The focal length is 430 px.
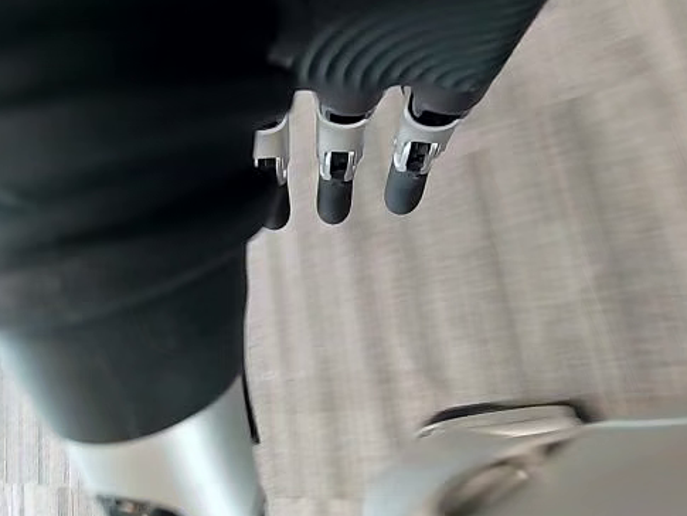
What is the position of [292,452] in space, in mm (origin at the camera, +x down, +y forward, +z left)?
(284, 622, 75)

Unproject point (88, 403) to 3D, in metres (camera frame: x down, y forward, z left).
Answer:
(0.021, 0.059, 0.037)

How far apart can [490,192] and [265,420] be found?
0.46 m

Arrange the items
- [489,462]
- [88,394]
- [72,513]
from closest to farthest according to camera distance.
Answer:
[88,394]
[489,462]
[72,513]

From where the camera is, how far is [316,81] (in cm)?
8.2

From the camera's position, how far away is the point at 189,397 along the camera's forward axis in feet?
0.21

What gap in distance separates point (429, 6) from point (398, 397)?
563mm

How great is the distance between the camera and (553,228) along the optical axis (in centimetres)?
55.1

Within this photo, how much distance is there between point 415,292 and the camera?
1.933 ft

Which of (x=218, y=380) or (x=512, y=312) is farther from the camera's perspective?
(x=512, y=312)

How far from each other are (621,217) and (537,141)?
130mm

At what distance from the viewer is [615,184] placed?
1.758 ft

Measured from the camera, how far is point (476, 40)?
0.08m

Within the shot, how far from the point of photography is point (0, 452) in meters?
0.84

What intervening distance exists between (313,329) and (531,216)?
0.33 metres

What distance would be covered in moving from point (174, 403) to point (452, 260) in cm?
54.2

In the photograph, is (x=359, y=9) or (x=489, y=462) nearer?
(x=359, y=9)

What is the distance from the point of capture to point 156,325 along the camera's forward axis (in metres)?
0.06

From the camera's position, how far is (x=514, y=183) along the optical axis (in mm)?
567

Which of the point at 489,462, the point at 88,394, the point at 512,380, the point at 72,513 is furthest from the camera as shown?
the point at 72,513

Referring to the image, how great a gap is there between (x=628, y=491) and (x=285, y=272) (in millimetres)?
519

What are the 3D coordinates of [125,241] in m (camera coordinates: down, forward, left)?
(-0.002, 0.051, 0.027)
